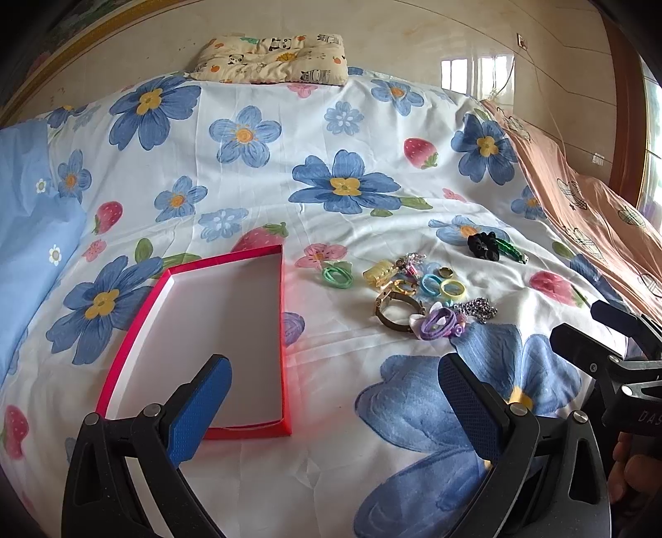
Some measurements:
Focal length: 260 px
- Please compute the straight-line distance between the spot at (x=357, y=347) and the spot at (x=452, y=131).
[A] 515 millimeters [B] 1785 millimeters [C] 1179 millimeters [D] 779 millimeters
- [D]
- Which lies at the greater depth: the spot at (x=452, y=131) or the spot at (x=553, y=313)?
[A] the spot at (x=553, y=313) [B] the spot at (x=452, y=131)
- [B]
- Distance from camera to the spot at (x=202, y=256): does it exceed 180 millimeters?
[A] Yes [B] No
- [A]
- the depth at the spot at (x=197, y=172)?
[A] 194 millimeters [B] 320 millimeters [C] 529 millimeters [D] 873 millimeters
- [C]
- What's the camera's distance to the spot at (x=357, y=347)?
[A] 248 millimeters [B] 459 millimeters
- [A]
